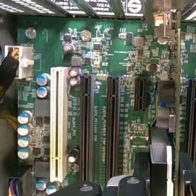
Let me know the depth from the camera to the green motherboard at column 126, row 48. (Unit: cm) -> 21.9 cm.
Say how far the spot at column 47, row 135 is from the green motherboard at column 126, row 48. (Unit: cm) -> 9.3 cm.
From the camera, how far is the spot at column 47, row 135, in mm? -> 235 mm.
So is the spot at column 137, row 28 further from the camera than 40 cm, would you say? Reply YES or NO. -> NO.
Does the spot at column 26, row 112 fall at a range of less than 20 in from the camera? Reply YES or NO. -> YES.
